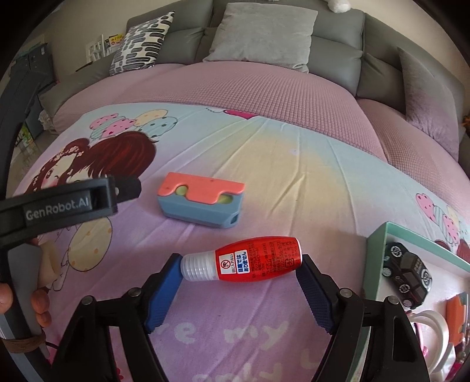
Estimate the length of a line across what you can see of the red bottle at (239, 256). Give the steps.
Real size: about 2.5 cm
Opposite edges: (238, 241), (243, 282)
Apparent size = sqrt((243 - 238)^2 + (282 - 241)^2) = 41 px
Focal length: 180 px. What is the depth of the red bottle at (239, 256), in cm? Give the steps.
Depth = focal length * real size / apparent size = 180 * 2.5 / 41 = 11.0 cm
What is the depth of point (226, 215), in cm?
13.2
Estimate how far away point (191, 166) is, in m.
0.18
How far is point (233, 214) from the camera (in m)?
0.13
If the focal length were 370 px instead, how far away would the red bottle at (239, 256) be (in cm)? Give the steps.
Depth = focal length * real size / apparent size = 370 * 2.5 / 41 = 22.6 cm
